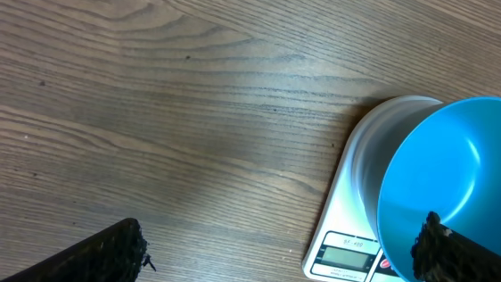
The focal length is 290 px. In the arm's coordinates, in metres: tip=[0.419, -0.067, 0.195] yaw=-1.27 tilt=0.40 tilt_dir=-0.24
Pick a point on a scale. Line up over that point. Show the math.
Scale: at (345, 261)
Going straight down, the gripper lands at: (242, 143)
Offset right in the image ≈ 0.108 m
Offset up in the image ≈ -0.129 m
Image right, in the arm's axes = (cos(yaw), sin(yaw)) = (cos(-1.27), sin(-1.27)) = (0.296, -0.955)
Image up, in the arm's axes = (-sin(yaw), cos(yaw)) = (0.955, 0.296)
Move = offset right * image right + offset up * image up = 0.108 * (0.296, -0.955) + (-0.129) * (0.955, 0.296) = (-0.091, -0.141) m
Target = tip + move = (0.419, -0.067) + (-0.091, -0.141) = (0.328, -0.208) m
Distance to move = sqrt((-0.091)^2 + (-0.141)^2) = 0.168 m
Already lined up (within 0.02 m)? 0.168 >= 0.02, so no
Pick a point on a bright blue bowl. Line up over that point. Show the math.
Bright blue bowl: at (474, 170)
Going straight down, the gripper lands at: (242, 143)
Offset right in the image ≈ 0.230 m
Offset up in the image ≈ -0.025 m
Image right, in the arm's axes = (cos(yaw), sin(yaw)) = (cos(-1.27), sin(-1.27)) = (0.296, -0.955)
Image up, in the arm's axes = (-sin(yaw), cos(yaw)) = (0.955, 0.296)
Move = offset right * image right + offset up * image up = 0.230 * (0.296, -0.955) + (-0.025) * (0.955, 0.296) = (0.044, -0.227) m
Target = tip + move = (0.419, -0.067) + (0.044, -0.227) = (0.463, -0.294) m
Distance to move = sqrt(0.044^2 + (-0.227)^2) = 0.231 m
Already lined up (within 0.02 m)? 0.231 >= 0.02, so no
